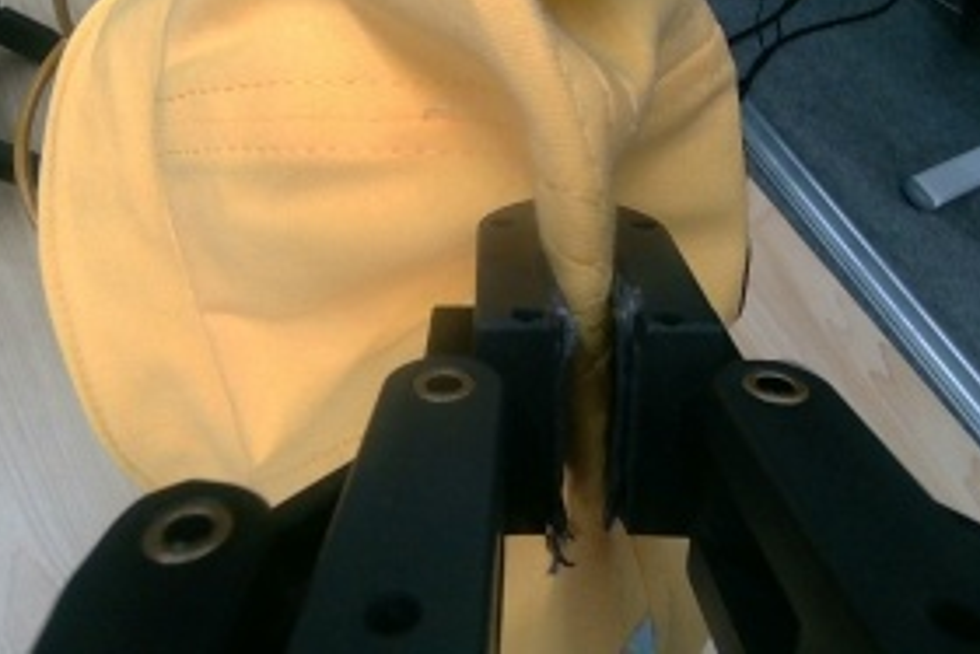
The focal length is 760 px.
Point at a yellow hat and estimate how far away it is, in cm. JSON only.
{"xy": [334, 85], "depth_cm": 13.6}
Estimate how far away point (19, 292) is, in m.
0.400
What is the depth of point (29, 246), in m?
0.415
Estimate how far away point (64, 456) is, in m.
0.363
